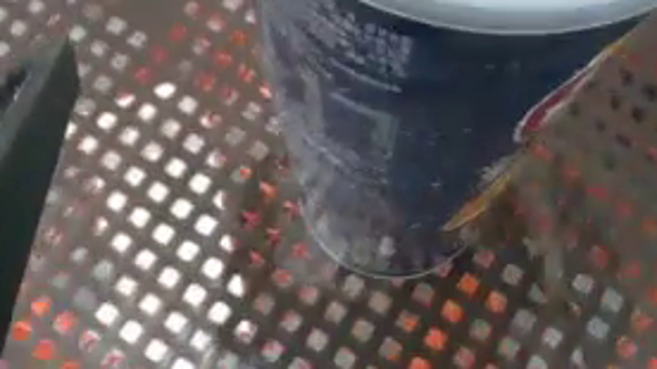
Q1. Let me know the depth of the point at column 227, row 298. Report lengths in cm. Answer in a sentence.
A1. Along the camera's viewing axis, the point at column 227, row 298 is 27 cm out.

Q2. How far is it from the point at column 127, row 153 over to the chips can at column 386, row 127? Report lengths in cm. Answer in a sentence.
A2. Taking depth into account, the point at column 127, row 153 and the chips can at column 386, row 127 are 17 cm apart.

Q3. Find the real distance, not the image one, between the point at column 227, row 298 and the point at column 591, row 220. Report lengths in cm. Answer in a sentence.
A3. The real-world distance between the point at column 227, row 298 and the point at column 591, row 220 is approximately 13 cm.

